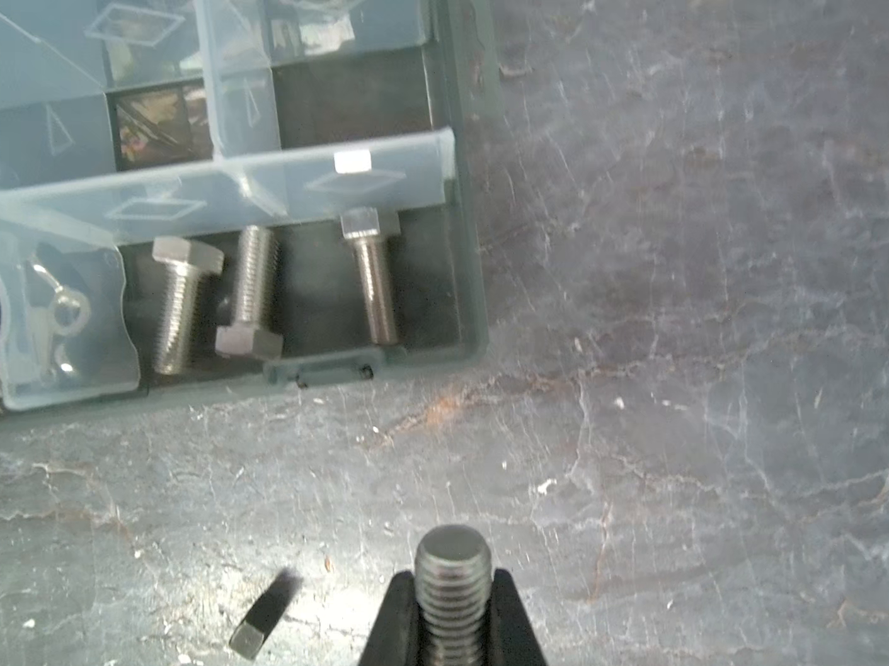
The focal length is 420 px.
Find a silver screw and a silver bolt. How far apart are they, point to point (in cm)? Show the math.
Silver screw: pixel (370, 226), depth ~ 16.3 cm
Silver bolt: pixel (193, 260), depth ~ 16.6 cm
Gap across the image ~ 7.0 cm
Depth gap = 16.6 - 16.3 = 0.3 cm
Straight-line distance = sqrt(gap across the image**2 + depth gap**2) = sqrt(7.0**2 + 0.3**2) = 7.0 cm
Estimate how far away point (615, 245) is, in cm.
18.6
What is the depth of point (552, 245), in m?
0.19
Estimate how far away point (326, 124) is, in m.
0.19
